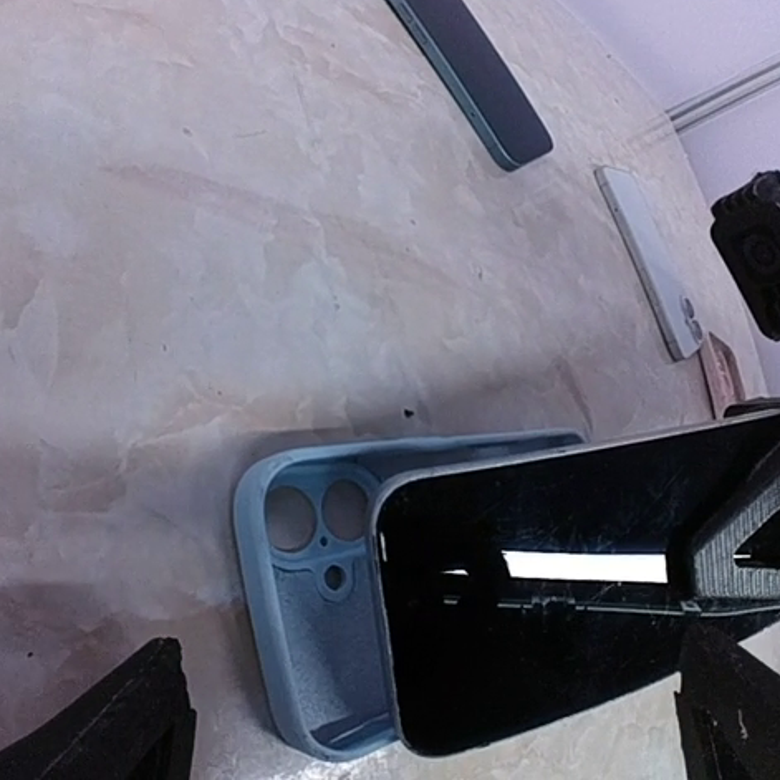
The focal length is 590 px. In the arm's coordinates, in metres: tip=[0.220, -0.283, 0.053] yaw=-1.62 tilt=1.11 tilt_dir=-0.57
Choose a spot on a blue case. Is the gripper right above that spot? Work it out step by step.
Blue case: pixel (315, 623)
Going straight down, the gripper lands at: (293, 663)
Gap right in the picture ~ 0.006 m
Gap up in the picture ~ 0.010 m
Picture right, in the arm's axes = (cos(yaw), sin(yaw)) = (cos(-1.62), sin(-1.62)) = (-0.049, -0.999)
Picture up, in the arm's axes = (-sin(yaw), cos(yaw)) = (0.999, -0.049)
Move = gap right * picture right + gap up * picture up = 0.006 * (-0.049, -0.999) + 0.010 * (0.999, -0.049) = (0.010, -0.006) m
New position = tip + move = (0.220, -0.283) + (0.010, -0.006) = (0.230, -0.289) m
Length of the move = sqrt(0.010**2 + (-0.006)**2) = 0.012 m
Lined up (within 0.02 m)? 0.012 < 0.02, so yes
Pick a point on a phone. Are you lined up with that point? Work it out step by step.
Phone: pixel (507, 646)
Going straight down, the gripper lands at: (293, 663)
Gap right in the picture ~ 0.034 m
Gap up in the picture ~ 0.005 m
Picture right, in the arm's axes = (cos(yaw), sin(yaw)) = (cos(-1.62), sin(-1.62)) = (-0.049, -0.999)
Picture up, in the arm's axes = (-sin(yaw), cos(yaw)) = (0.999, -0.049)
Move = gap right * picture right + gap up * picture up = 0.034 * (-0.049, -0.999) + 0.005 * (0.999, -0.049) = (0.003, -0.034) m
New position = tip + move = (0.220, -0.283) + (0.003, -0.034) = (0.223, -0.317) m
Length of the move = sqrt(0.003**2 + (-0.034)**2) = 0.034 m
Lined up (within 0.02 m)? 0.034 >= 0.02, so no
